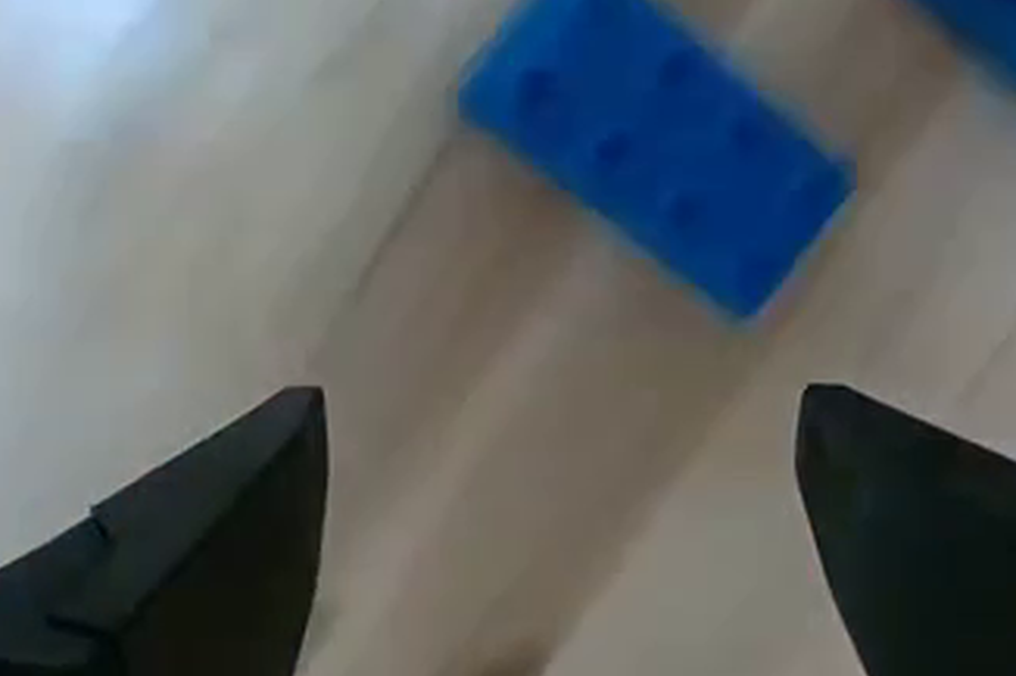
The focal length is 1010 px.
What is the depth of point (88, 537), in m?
0.071
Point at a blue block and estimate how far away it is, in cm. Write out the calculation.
Position in the image: (599, 91)
Opposite edges: (511, 18), (809, 243)
Apparent size = √((809 - 511)² + (243 - 18)²) = 373 px
Actual size ≈ 6.4 cm
Depth = focal length × actual size / apparent size = 1010 × 6.4 / 373 = 17.3 cm
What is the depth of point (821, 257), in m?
0.197
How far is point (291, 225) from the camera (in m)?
0.178
